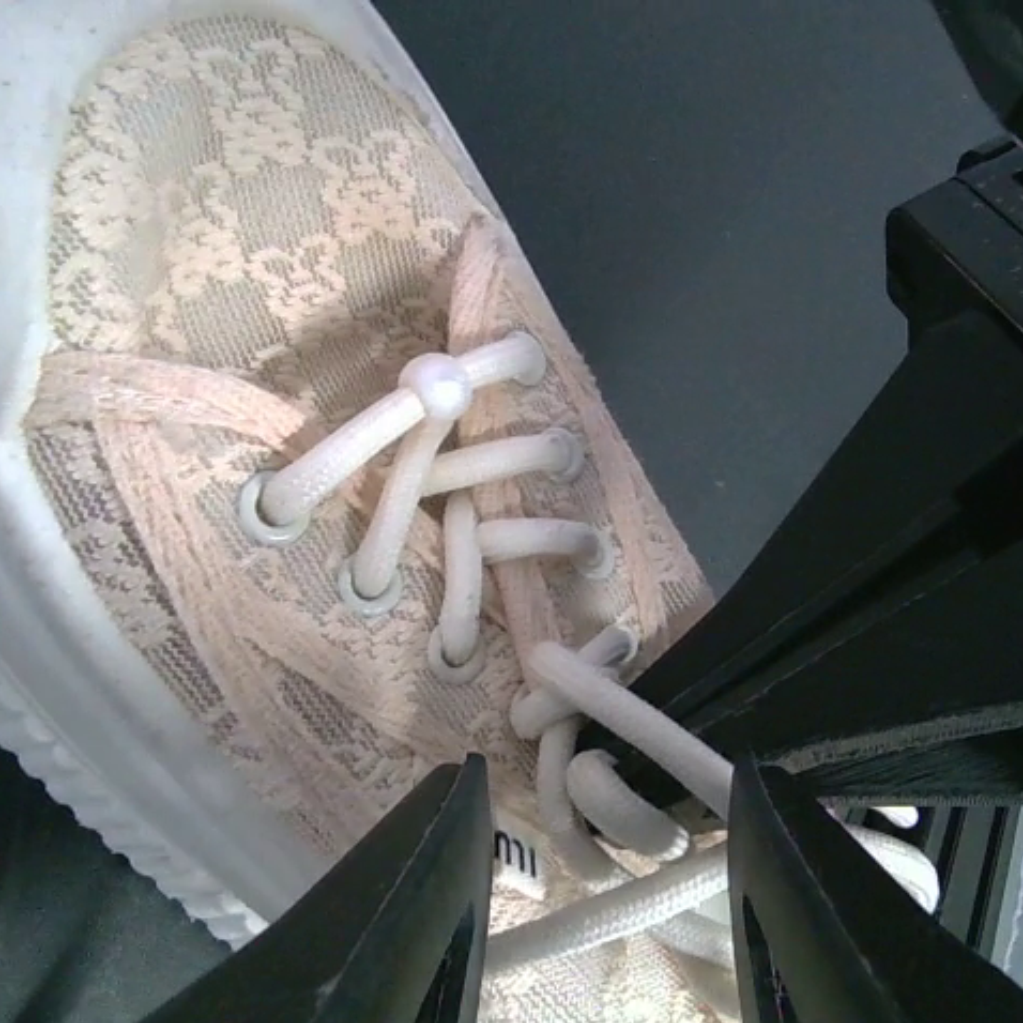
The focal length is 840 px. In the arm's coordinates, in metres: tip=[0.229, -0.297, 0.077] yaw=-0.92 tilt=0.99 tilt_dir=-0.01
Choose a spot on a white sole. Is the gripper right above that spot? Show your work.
White sole: pixel (18, 636)
Spot straight below the gripper: (530, 805)
Offset right in the picture ≈ -0.055 m
Offset up in the picture ≈ 0.018 m
Picture right, in the arm's axes = (cos(yaw), sin(yaw)) = (cos(-0.92), sin(-0.92)) = (0.606, -0.796)
Picture up, in the arm's axes = (-sin(yaw), cos(yaw)) = (0.796, 0.606)
Move = offset right · picture right + offset up · picture up = -0.055 · (0.606, -0.796) + 0.018 · (0.796, 0.606) = (-0.019, 0.055) m
Target = tip + move = (0.229, -0.297) + (-0.019, 0.055) = (0.210, -0.242) m
Distance to move = √((-0.019)² + 0.055²) = 0.058 m
Lined up (within 0.02 m)? 0.058 ≥ 0.02, so no
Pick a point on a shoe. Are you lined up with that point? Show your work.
Shoe: pixel (324, 304)
Spot straight below the gripper: (530, 805)
Offset right in the picture ≈ -0.025 m
Offset up in the picture ≈ 0.069 m
Picture right, in the arm's axes = (cos(yaw), sin(yaw)) = (cos(-0.92), sin(-0.92)) = (0.606, -0.796)
Picture up, in the arm's axes = (-sin(yaw), cos(yaw)) = (0.796, 0.606)
Move = offset right · picture right + offset up · picture up = -0.025 · (0.606, -0.796) + 0.069 · (0.796, 0.606) = (0.040, 0.062) m
Target = tip + move = (0.229, -0.297) + (0.040, 0.062) = (0.269, -0.235) m
Distance to move = √(0.040² + 0.062²) = 0.074 m
Lined up (within 0.02 m)? 0.074 ≥ 0.02, so no
